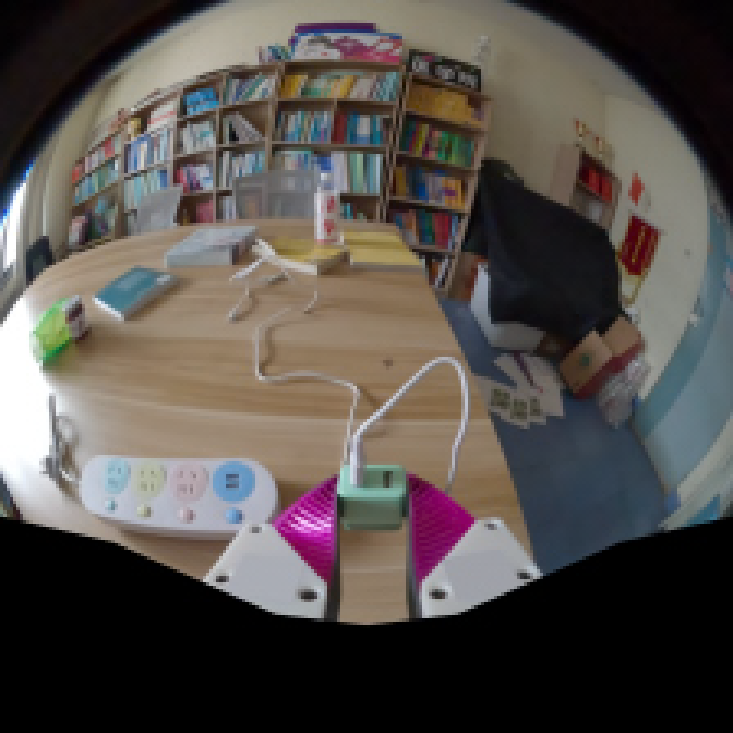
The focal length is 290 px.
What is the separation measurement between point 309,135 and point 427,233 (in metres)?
1.135

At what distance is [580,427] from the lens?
130.9cm

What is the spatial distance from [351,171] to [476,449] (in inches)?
74.50

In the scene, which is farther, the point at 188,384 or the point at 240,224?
the point at 240,224

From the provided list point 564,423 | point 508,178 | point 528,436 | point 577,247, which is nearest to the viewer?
point 528,436

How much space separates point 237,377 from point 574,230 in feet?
7.652

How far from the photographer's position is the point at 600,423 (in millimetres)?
1332

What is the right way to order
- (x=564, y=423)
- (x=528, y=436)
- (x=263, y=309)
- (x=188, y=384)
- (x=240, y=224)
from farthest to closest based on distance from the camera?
(x=564, y=423) → (x=528, y=436) → (x=240, y=224) → (x=263, y=309) → (x=188, y=384)

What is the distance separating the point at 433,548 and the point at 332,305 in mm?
466

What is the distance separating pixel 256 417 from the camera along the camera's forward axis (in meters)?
0.311

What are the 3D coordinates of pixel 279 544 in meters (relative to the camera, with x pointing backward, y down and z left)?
(-0.080, 0.061, 0.030)

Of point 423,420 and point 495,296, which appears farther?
point 495,296

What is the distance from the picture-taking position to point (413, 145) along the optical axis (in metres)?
1.486

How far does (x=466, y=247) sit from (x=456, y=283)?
345 mm

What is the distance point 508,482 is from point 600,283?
6.997 ft

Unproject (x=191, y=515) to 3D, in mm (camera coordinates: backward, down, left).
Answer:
(-180, 125, 147)

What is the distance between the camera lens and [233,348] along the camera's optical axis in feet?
1.282

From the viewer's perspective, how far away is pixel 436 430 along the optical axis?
1.077 ft

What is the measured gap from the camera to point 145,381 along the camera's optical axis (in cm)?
31.6

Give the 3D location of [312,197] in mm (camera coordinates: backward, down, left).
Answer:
(-1349, -916, 298)

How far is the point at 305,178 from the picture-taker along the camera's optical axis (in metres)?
1.292

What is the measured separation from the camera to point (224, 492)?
0.205 m

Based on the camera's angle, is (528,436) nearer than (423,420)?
No
